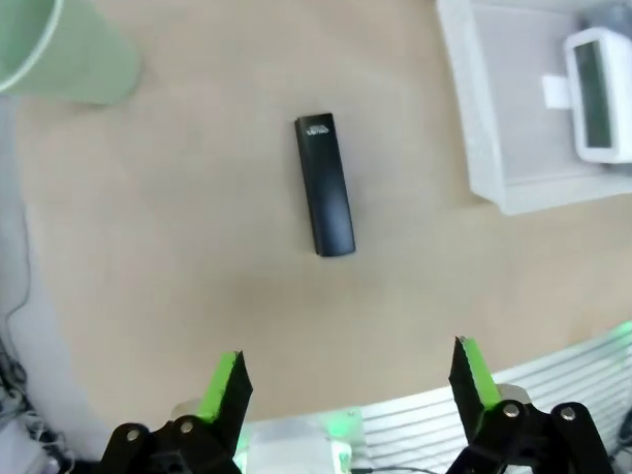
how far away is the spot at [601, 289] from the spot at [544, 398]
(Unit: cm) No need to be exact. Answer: 30 cm
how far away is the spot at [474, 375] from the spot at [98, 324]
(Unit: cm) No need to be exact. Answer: 38 cm
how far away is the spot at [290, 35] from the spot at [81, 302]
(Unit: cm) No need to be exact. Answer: 34 cm
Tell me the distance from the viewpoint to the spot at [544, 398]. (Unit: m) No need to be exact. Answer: 0.55 m
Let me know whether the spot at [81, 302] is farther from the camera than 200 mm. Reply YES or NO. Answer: YES
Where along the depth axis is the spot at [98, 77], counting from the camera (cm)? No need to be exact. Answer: 23 cm
